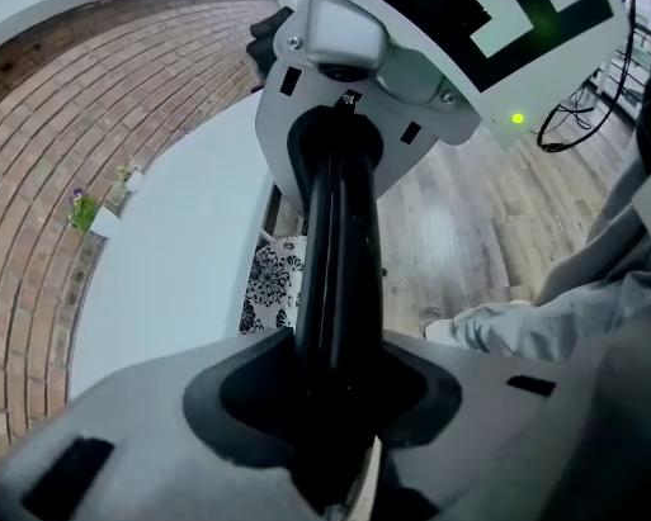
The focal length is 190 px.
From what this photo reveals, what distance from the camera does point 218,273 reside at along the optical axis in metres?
0.13

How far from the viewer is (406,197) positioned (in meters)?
0.93

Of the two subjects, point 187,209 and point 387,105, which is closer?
point 387,105

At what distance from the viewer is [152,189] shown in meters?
0.31

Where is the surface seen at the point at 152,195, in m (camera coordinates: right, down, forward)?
(-0.354, -0.122, 0.291)

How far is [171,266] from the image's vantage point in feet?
0.54

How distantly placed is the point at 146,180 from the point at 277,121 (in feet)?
1.91

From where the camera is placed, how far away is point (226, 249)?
14.0 cm

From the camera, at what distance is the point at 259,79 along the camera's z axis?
3.188 ft

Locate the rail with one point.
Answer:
(336, 241)

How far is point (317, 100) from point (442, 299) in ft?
2.76

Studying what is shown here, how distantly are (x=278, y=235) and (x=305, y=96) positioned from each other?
1115mm

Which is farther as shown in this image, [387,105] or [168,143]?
[168,143]

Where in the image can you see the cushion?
(273, 284)

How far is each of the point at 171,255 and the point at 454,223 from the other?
101.4cm

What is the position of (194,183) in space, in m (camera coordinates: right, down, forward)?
(-0.185, -0.105, 0.221)

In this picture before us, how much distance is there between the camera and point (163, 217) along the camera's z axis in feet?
0.73

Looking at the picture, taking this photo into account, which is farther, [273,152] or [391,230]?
[391,230]

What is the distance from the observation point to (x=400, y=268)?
2.725 feet
